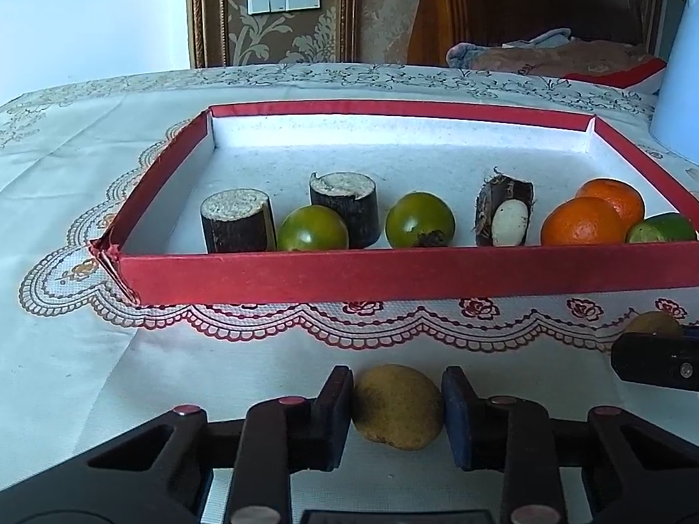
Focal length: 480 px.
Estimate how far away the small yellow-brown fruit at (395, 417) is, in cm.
14.2
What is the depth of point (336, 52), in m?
1.03
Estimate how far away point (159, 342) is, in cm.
18.3
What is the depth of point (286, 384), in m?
0.17
